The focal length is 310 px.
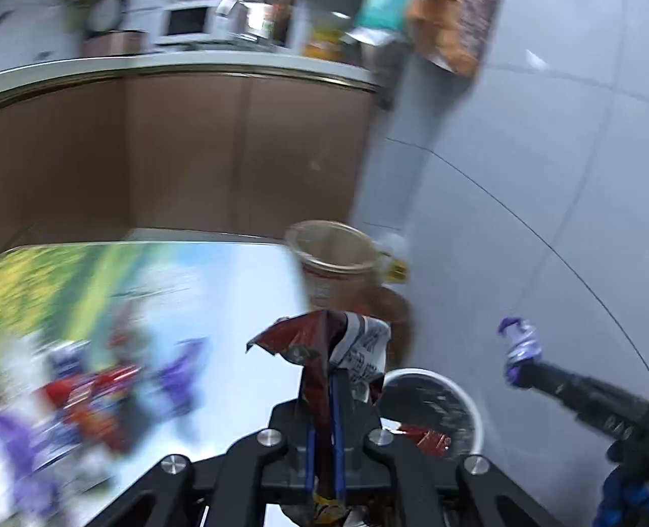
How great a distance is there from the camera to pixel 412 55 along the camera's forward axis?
0.71 metres

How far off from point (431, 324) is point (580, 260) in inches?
18.72

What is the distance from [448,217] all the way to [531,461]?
23.52 inches

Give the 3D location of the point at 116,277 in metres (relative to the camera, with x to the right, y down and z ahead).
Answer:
(-0.288, 0.013, 0.359)

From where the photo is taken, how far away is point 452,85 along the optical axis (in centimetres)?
74.0

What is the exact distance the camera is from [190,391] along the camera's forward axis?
0.832 feet

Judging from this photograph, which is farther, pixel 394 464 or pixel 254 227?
pixel 254 227

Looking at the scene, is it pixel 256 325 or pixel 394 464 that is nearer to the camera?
pixel 394 464

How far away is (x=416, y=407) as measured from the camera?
0.60 m

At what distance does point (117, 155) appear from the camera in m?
0.88

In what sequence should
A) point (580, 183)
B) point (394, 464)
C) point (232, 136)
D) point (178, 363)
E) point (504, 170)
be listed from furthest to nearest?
point (232, 136) > point (504, 170) > point (580, 183) > point (178, 363) > point (394, 464)

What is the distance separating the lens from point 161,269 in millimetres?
392

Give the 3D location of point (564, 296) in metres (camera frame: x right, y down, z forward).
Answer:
(0.364, 0.039, 0.363)

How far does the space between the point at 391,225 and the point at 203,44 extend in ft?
4.10

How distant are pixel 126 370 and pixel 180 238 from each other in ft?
3.59

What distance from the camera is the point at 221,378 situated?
0.28 metres

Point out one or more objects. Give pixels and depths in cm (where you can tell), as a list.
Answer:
- dark red snack wrapper [325, 349]
- flower-print table [229, 283]: 39.4 cm

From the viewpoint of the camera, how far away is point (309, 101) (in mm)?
943
